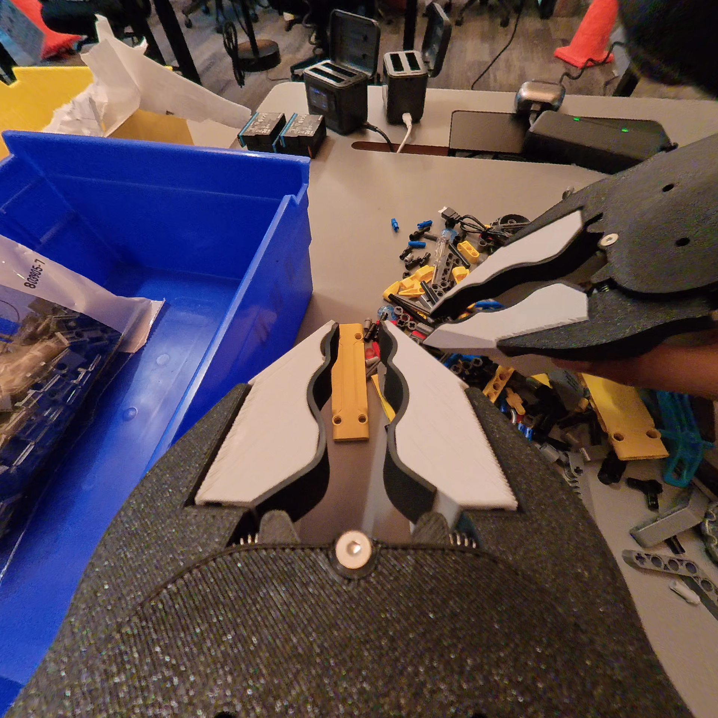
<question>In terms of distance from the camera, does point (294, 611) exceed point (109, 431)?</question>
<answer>nope</answer>
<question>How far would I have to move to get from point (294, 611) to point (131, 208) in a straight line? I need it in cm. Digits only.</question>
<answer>28.6</answer>
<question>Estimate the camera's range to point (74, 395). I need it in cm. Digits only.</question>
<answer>19.4</answer>
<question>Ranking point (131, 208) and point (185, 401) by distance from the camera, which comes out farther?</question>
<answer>point (131, 208)</answer>
